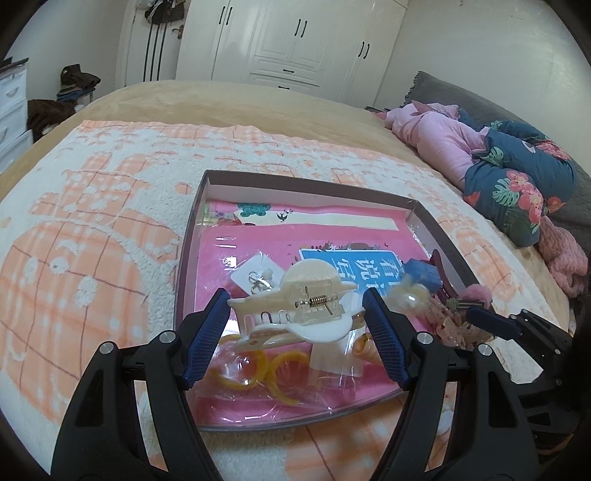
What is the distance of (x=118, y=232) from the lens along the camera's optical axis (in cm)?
16.8

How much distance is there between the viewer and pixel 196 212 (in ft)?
0.597

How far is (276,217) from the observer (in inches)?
9.81

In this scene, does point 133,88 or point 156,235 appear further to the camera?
point 133,88

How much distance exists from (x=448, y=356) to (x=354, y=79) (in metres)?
2.900

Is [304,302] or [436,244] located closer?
[304,302]

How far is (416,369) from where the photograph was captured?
0.059 m

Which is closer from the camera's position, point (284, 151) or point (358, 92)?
point (284, 151)

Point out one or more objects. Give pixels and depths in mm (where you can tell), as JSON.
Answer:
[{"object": "peach-and-white fleece blanket", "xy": [92, 241]}, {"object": "shallow box", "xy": [192, 237], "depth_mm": 168}]

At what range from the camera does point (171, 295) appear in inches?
5.90

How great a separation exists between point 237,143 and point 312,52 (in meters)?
2.357

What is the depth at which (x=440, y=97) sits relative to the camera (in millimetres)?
1332

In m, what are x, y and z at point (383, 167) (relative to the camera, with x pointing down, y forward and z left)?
(-0.161, 0.493, -0.207)

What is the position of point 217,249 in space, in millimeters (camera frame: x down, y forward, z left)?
(12, 195, 69)

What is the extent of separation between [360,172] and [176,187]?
0.309 meters

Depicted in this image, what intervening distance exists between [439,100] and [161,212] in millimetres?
2041

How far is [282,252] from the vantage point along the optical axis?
213 millimetres

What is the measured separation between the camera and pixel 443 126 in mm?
688
